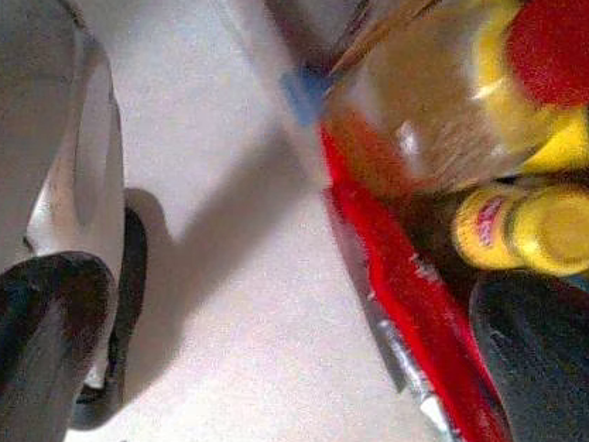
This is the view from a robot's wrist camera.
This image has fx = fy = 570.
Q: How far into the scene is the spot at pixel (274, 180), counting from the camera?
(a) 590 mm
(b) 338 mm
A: a
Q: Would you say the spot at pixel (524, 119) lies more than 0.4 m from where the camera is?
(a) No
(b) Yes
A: a
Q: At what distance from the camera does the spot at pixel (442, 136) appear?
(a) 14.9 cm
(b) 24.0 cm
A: b
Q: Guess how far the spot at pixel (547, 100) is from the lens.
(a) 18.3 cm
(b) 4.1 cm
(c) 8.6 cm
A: a
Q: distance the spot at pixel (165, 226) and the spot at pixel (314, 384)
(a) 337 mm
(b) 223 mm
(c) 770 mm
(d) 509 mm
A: b
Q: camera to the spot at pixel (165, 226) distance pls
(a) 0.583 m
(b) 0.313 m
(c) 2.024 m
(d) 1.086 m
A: a
